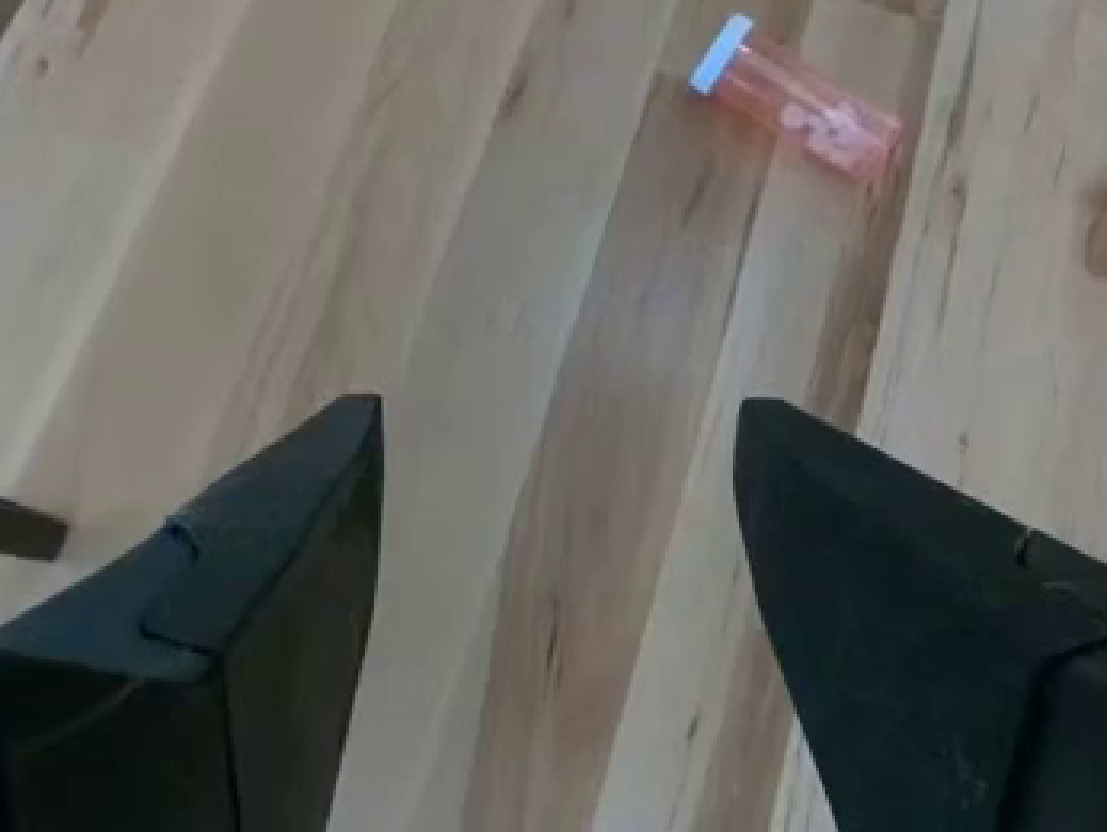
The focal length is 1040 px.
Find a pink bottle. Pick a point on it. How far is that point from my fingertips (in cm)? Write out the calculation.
Where the fingertips would meet: at (579, 449), depth ≈ 11.0 cm
Pink bottle: at (756, 78), depth ≈ 32.6 cm
Ahead = object depth − fingertip depth = 32.6 − 11.0 = 21.6 cm
Right of the fingertips ≈ 7.6 cm
Down from the fingertips ≈ -7.9 cm
Straight-line distance = √(ahead² + right² + down²) = √(21.6² + 7.6² + (-7.9)²) = 24.2 cm
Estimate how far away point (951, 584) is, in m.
0.068
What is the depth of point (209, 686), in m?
0.054
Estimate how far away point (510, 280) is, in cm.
30.9
